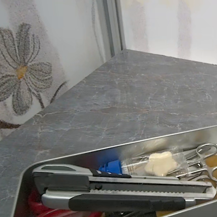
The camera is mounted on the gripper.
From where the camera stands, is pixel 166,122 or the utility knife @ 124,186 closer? utility knife @ 124,186
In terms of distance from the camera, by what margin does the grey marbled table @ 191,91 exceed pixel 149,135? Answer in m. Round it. 0.07
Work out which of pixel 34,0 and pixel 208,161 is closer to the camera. pixel 208,161
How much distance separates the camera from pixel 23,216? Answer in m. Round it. 0.22
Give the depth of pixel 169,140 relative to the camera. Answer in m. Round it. 0.25
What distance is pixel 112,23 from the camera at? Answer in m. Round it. 0.51
